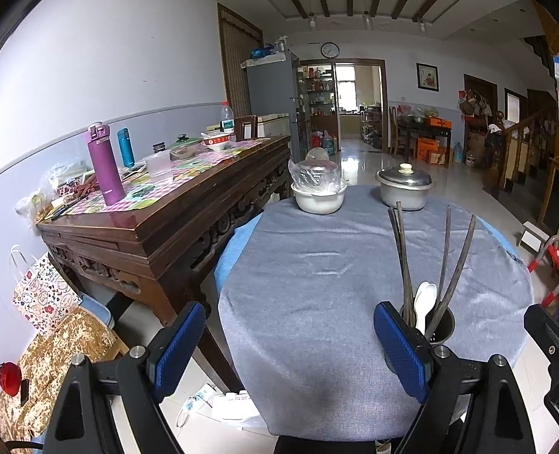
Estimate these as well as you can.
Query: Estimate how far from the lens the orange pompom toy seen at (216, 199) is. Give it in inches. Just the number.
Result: Not in frame.
